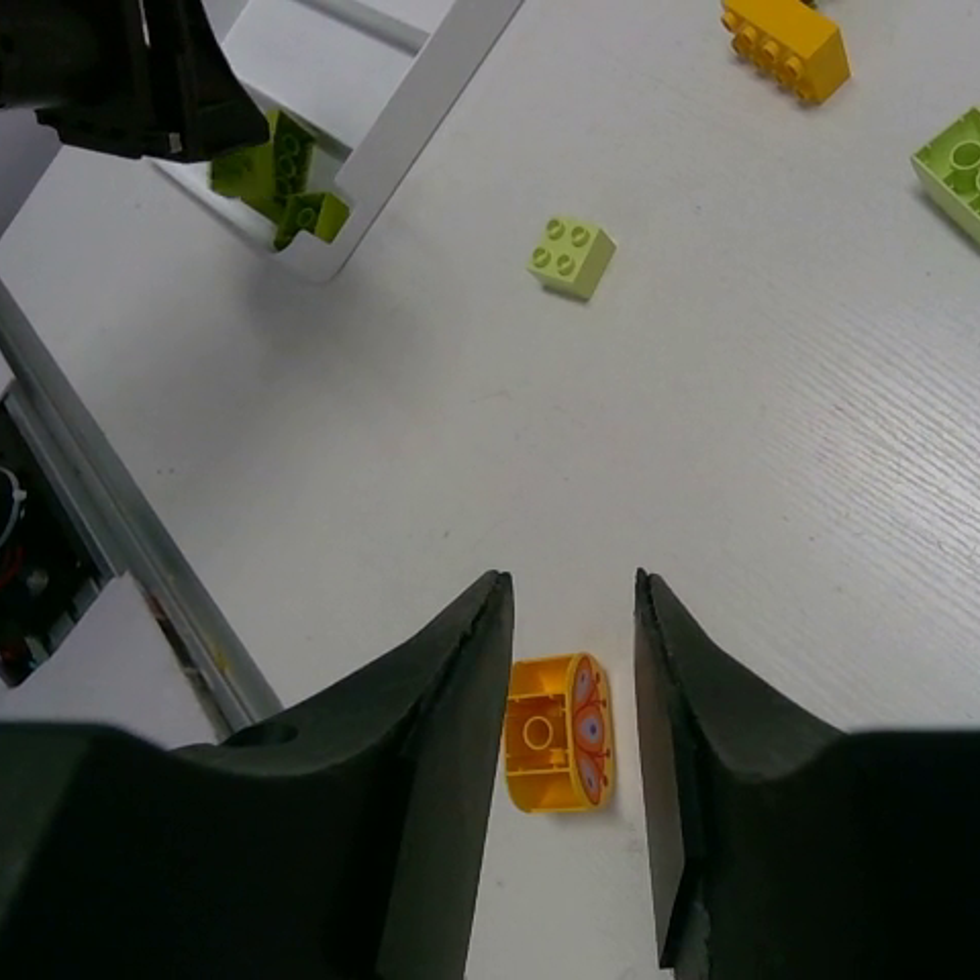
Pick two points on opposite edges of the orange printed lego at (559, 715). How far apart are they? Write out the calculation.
True size ≈ 6.3 cm
Edge pixels: (559, 656), (559, 813)
Size in pixels = 813 − 656 = 157 px
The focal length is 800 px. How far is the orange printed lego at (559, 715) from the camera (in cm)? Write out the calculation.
Depth = focal length × true size / size in pixels = 800 × 6.3 / 157 = 32.1 cm
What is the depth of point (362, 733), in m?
0.07
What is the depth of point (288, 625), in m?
0.45
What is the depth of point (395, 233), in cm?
48.5
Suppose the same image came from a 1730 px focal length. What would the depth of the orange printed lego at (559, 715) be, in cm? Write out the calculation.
Depth = focal length × true size / size in pixels = 1730 × 6.3 / 157 = 69.4 cm
